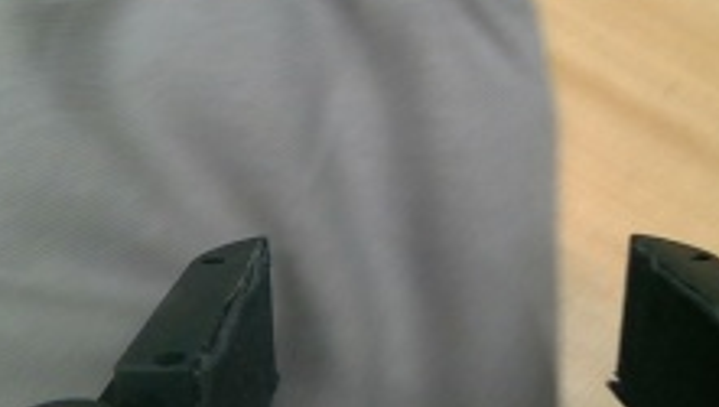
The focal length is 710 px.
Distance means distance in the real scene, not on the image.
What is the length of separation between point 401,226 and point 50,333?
59mm

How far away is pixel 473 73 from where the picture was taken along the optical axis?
0.15 meters

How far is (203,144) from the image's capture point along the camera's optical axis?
0.12 m

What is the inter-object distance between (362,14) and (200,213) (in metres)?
0.06

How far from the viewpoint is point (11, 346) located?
0.10m

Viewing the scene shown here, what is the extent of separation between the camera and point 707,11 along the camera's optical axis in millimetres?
176

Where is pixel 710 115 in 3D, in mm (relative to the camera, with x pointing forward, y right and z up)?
(160, 81, 20)

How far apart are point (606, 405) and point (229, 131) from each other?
0.08 meters

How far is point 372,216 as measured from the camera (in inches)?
4.97

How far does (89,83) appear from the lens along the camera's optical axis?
0.405 ft

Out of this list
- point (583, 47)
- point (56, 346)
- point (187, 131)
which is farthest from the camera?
point (583, 47)

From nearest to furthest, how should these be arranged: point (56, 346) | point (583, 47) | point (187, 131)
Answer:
point (56, 346) → point (187, 131) → point (583, 47)

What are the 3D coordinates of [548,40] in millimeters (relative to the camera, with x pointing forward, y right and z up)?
(157, 42, 36)

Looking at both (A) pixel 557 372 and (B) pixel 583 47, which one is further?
(B) pixel 583 47

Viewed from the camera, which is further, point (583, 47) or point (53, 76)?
point (583, 47)

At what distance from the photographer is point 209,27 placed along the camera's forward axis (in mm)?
135

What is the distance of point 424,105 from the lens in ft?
0.46

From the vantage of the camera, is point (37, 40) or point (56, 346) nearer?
point (56, 346)

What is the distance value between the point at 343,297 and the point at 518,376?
3.3 centimetres

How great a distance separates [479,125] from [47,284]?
84mm

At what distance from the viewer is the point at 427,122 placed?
139 millimetres

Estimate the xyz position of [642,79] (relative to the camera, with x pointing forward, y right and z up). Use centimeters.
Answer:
(16.0, 6.4, 2.8)
